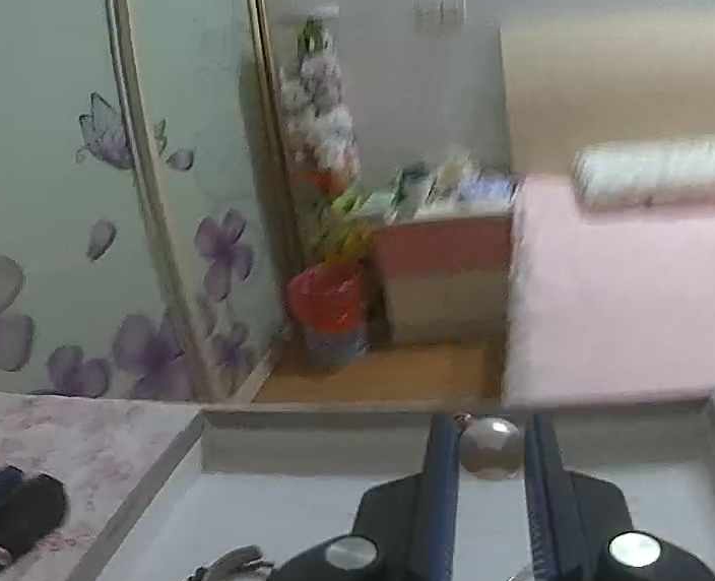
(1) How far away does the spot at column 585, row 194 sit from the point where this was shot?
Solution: Around 171 centimetres.
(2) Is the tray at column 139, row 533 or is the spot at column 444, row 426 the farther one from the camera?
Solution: The tray at column 139, row 533.
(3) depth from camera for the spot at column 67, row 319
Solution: Around 129 centimetres.
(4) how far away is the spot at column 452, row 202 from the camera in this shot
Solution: Around 200 centimetres.
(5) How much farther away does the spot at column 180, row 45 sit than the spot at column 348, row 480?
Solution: Around 135 centimetres.
